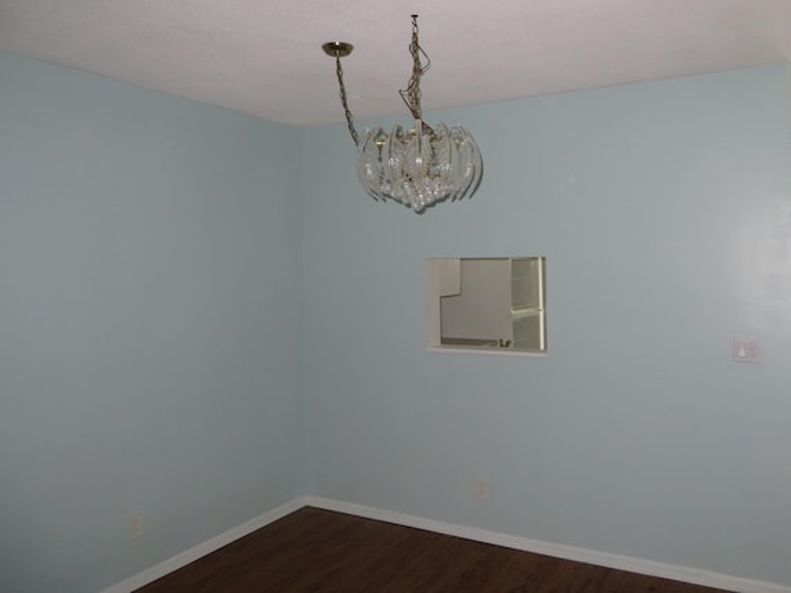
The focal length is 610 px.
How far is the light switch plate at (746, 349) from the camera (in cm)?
298.6
